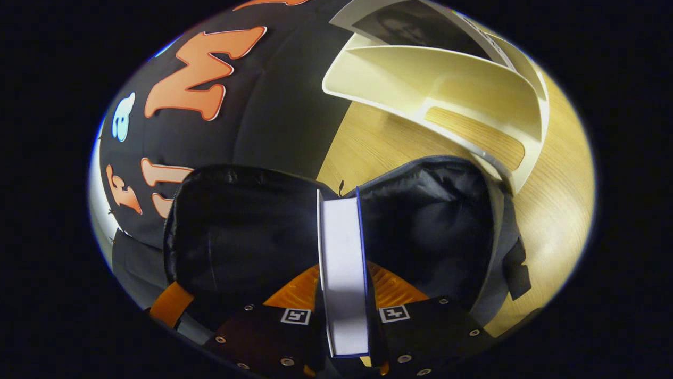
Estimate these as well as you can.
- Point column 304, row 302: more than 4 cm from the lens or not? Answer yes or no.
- yes
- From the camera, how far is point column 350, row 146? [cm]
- ~46.9 cm
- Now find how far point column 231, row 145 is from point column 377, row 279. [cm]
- ~52.0 cm
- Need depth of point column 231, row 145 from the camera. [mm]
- ~425 mm
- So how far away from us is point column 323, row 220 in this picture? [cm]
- ~13.4 cm
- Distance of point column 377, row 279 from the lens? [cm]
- ~10.4 cm
